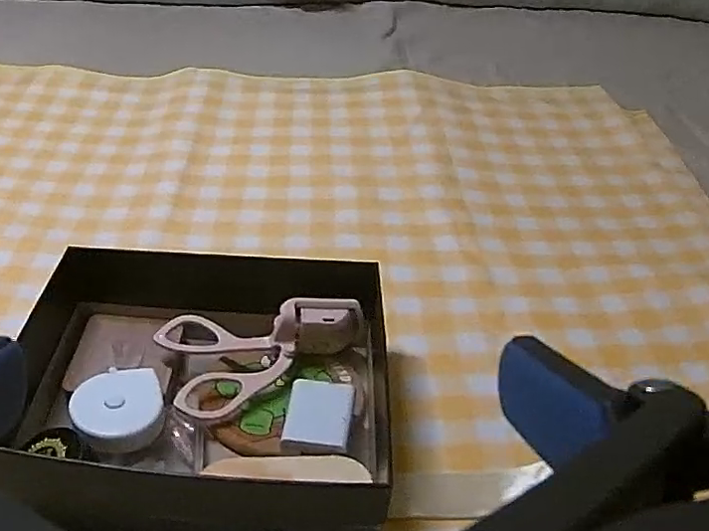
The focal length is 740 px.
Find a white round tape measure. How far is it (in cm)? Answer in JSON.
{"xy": [115, 410], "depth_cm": 37.9}
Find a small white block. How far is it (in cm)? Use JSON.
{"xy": [319, 415], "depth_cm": 38.0}
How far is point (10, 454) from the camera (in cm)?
30.3
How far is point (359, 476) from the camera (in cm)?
34.5
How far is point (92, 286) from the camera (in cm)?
47.0
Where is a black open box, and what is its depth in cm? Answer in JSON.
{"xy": [357, 295], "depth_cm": 45.3}
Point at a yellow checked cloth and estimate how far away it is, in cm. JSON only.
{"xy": [54, 166], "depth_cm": 70.2}
